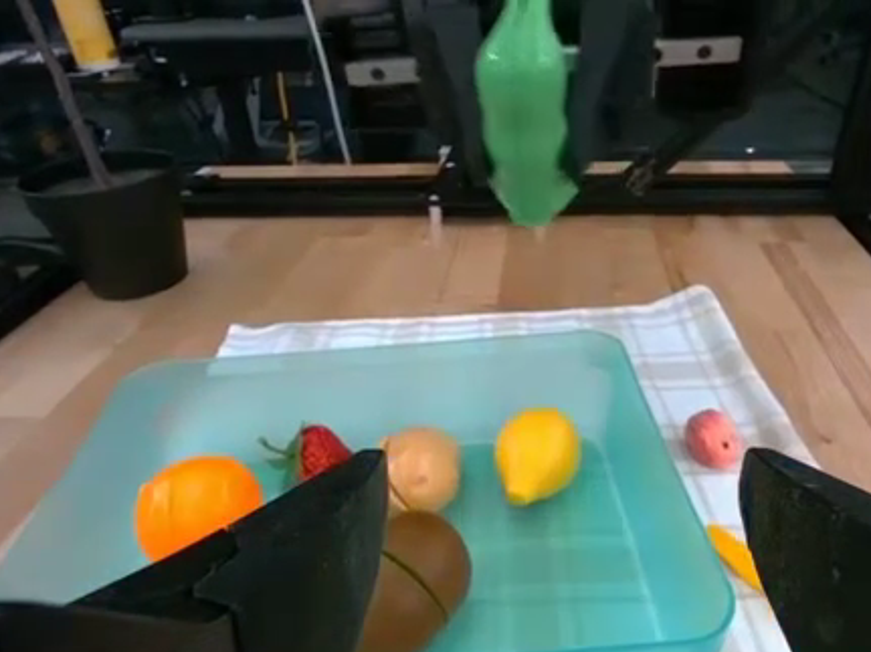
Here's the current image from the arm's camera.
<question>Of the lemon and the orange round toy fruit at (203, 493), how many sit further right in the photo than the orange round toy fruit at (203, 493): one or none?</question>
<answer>One.</answer>
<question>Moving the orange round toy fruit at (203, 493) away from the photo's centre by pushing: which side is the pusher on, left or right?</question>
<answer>Right.</answer>
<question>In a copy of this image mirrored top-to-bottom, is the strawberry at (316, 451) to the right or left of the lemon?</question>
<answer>Left.</answer>
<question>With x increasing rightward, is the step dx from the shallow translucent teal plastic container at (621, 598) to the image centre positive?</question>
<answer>No.</answer>
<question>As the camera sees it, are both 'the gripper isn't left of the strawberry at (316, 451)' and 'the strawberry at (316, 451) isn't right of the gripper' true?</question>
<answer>Yes.</answer>
